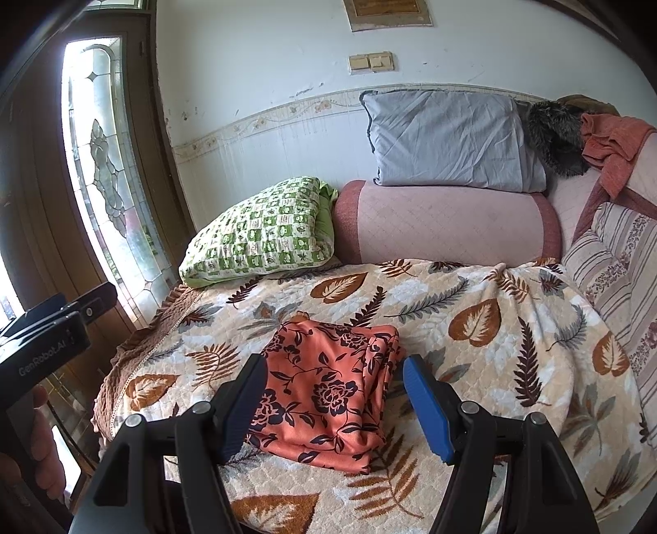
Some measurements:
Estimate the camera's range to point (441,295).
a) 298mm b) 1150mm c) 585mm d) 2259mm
c) 585mm
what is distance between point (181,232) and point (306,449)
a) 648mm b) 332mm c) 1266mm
c) 1266mm
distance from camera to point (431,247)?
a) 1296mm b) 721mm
b) 721mm
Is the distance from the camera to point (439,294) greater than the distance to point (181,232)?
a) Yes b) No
b) No
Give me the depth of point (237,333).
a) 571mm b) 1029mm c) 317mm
a) 571mm
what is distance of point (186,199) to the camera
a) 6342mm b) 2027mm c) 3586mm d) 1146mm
d) 1146mm
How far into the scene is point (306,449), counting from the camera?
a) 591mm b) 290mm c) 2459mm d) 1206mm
b) 290mm
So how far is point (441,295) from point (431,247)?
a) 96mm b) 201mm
b) 201mm
